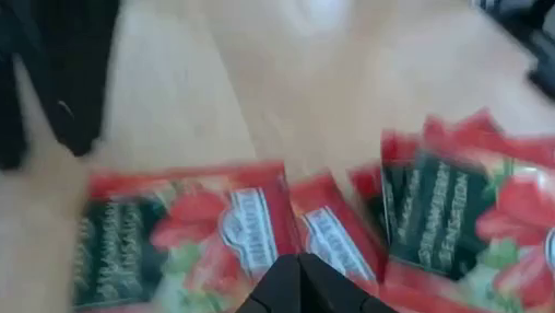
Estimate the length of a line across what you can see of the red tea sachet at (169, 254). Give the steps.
True size ≈ 8.1 cm
Edge pixels: (76, 261), (298, 246)
Size in the image = √((298 - 76)² + (261 - 246)²) = 223 px
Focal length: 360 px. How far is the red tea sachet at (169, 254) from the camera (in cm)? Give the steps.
Distance from the camera = focal length × true size / size in the image = 360 × 8.1 / 223 = 13.1 cm
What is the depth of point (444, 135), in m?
0.132
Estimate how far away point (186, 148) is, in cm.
16.0
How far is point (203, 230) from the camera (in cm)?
13.5
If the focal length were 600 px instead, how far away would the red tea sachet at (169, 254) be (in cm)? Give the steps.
Distance from the camera = focal length × true size / size in the image = 600 × 8.1 / 223 = 21.8 cm
